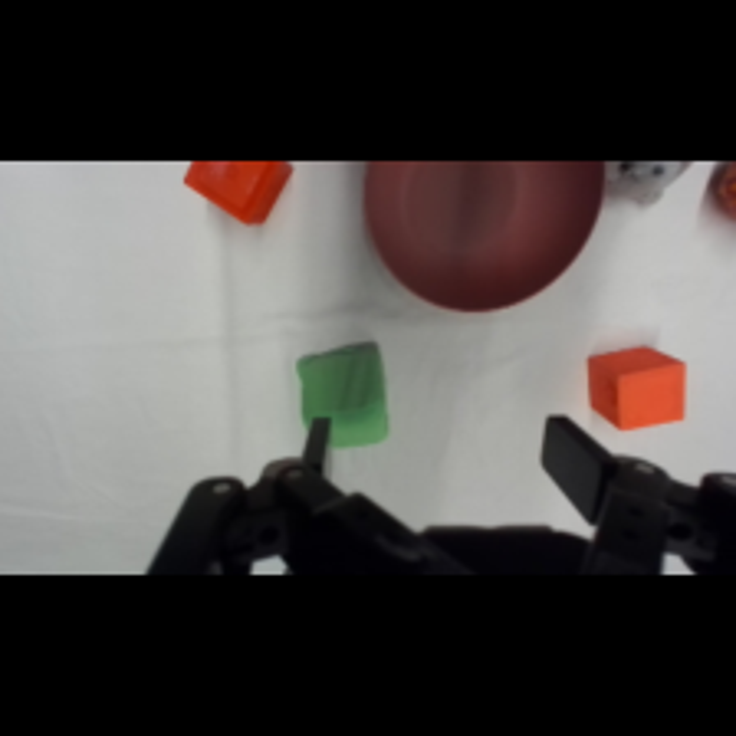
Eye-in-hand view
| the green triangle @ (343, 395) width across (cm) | 7.3 |
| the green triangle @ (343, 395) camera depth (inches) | 14.4 |
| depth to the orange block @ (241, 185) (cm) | 29.7 |
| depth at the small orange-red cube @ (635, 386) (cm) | 34.3 |
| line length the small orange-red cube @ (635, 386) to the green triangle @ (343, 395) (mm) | 255 |
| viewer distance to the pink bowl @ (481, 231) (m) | 0.349 |
